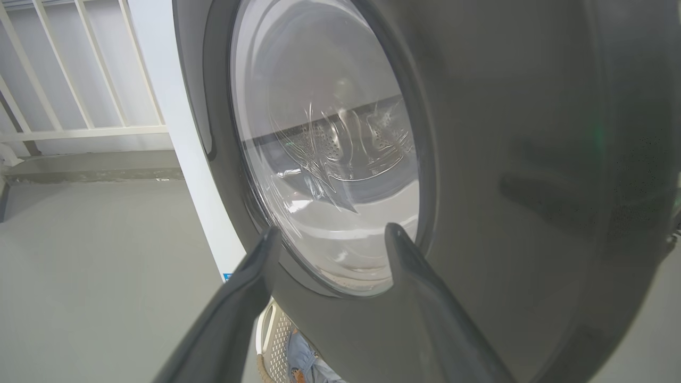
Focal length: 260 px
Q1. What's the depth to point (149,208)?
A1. 1.008 m

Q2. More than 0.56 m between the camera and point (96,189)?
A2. yes

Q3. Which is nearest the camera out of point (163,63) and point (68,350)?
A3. point (163,63)

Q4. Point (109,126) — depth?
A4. 1.182 m

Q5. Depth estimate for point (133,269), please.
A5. 0.743 m

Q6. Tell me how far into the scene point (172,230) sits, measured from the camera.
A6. 0.895 m

